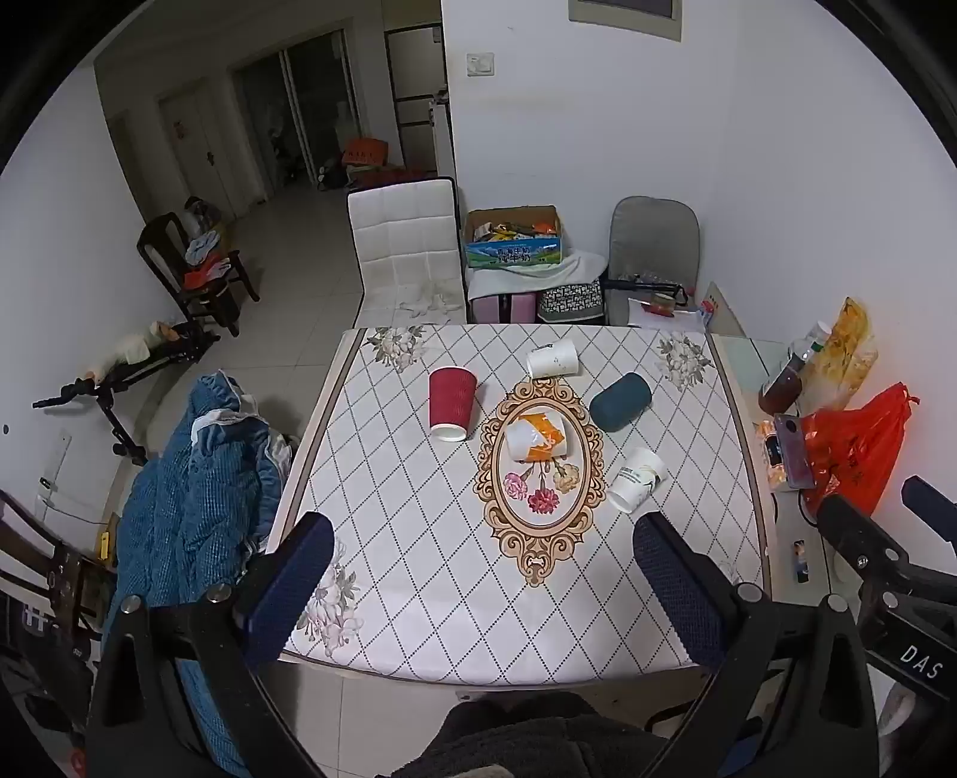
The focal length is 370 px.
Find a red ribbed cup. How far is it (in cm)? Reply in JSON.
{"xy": [451, 403], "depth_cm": 60.2}
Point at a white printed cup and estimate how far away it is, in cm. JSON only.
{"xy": [636, 479], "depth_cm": 50.6}
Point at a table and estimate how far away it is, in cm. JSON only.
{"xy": [419, 538], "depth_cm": 54.0}
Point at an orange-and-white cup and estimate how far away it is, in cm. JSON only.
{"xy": [534, 439], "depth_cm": 55.1}
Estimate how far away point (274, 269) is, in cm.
240.7
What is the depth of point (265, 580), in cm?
7.7
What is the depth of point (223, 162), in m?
2.544
